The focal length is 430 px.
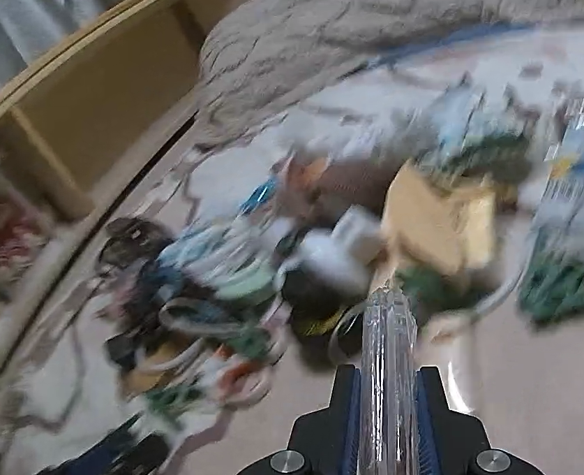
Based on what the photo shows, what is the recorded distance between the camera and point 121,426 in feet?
0.961

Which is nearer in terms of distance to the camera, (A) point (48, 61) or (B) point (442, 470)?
(B) point (442, 470)

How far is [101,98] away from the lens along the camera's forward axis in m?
0.951

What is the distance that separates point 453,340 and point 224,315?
15.6 centimetres

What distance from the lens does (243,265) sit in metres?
0.338

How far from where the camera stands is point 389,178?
0.905 ft

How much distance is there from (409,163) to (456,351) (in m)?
0.122

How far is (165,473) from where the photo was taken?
24.0 centimetres

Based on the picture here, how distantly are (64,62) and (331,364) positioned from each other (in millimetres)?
730

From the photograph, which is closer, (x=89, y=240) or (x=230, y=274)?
(x=230, y=274)

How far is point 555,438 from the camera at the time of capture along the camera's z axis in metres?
0.135

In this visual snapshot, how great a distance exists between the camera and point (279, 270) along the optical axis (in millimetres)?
305

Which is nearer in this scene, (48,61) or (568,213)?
(568,213)

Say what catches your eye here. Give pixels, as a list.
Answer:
- clear plastic packet (388, 417)

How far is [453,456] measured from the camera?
73 millimetres

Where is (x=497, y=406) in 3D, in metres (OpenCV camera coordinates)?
(0.088, 0.074, 0.162)

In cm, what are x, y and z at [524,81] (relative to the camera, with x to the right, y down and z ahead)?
(21.1, -15.4, 34.7)

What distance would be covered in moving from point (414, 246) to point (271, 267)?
0.125m
